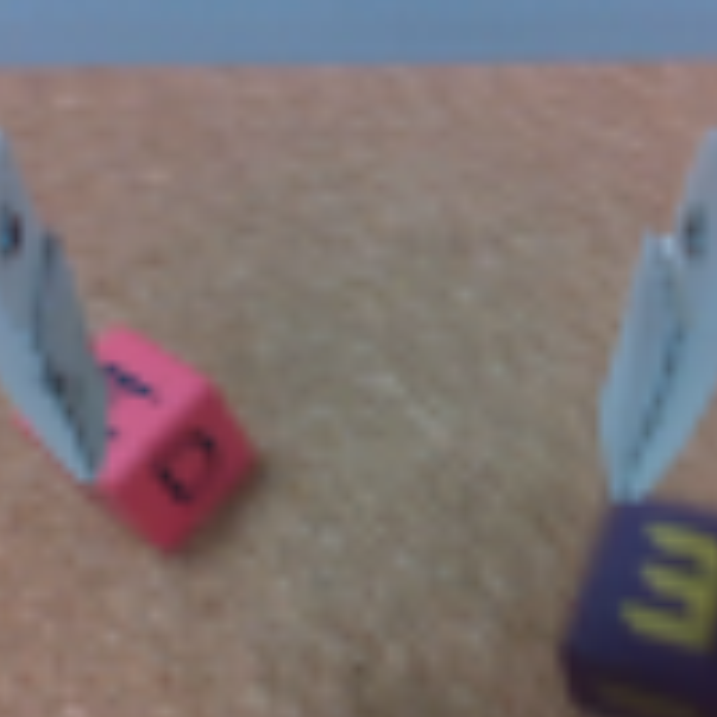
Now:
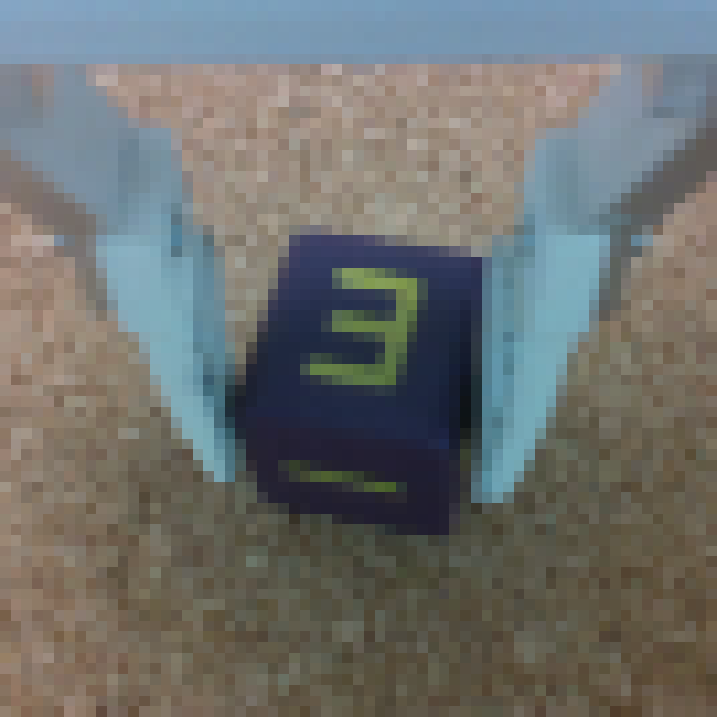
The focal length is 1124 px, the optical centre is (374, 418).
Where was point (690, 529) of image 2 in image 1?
out of view
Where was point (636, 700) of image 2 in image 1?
out of view
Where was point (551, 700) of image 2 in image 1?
out of view
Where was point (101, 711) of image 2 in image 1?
out of view
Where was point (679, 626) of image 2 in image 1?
out of view
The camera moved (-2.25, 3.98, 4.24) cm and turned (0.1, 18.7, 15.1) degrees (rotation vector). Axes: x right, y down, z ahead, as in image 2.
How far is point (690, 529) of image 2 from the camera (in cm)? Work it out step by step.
Match in image 1: out of view, so can't triangulate
Depth ≈ 19.1 cm
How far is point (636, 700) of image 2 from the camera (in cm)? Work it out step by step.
Match in image 1: out of view, so can't triangulate
Depth ≈ 17.7 cm
